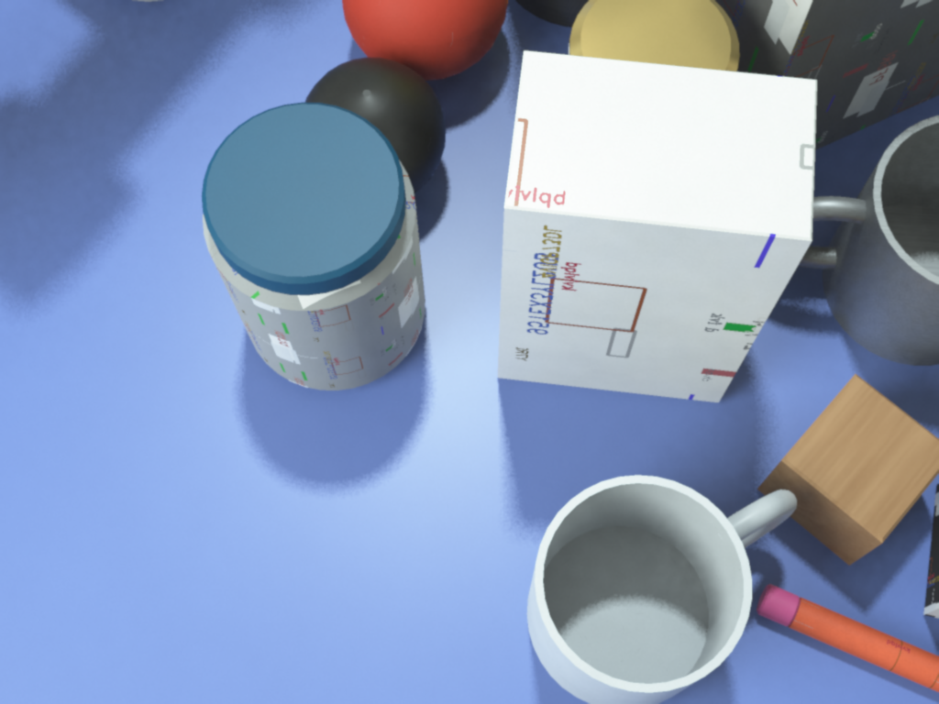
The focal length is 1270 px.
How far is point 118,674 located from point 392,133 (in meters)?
0.256

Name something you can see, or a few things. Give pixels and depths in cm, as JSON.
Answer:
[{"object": "box", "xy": [649, 221], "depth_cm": 41.0}, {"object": "jar", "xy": [316, 243], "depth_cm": 46.4}]

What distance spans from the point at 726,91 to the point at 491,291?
188 millimetres

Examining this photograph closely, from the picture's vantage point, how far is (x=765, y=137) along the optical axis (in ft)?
1.380

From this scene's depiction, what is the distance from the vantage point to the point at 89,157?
0.613 meters

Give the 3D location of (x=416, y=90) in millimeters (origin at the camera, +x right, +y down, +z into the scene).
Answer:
(-23, -115, 557)

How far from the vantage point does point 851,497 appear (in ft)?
1.648

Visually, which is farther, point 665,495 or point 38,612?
point 38,612

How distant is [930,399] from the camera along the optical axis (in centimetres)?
56.8

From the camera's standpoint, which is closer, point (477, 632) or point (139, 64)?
point (477, 632)

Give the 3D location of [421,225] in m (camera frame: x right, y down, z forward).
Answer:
(-0.023, -0.059, 0.600)

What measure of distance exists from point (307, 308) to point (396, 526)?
0.399 ft

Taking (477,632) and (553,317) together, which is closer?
(553,317)

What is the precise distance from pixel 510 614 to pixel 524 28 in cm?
29.1

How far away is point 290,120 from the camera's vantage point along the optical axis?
48.2 cm

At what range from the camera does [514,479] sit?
1.827ft

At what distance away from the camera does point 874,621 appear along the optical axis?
535mm

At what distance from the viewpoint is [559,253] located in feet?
1.445
